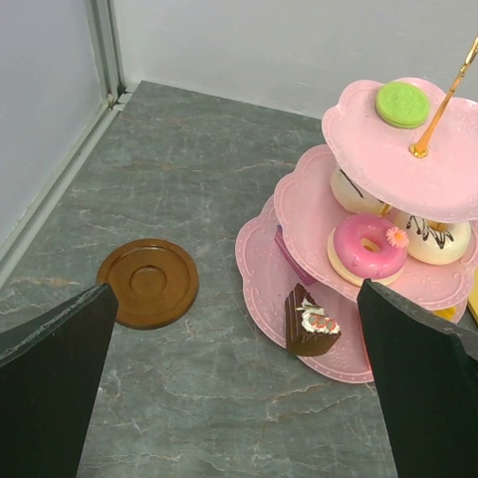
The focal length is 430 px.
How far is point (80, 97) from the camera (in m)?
0.63
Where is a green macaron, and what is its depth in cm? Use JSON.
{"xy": [400, 99], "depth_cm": 35.5}
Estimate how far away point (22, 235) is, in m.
0.55
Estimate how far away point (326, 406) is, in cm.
41.6
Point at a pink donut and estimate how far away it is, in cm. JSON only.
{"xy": [370, 264], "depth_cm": 35.9}
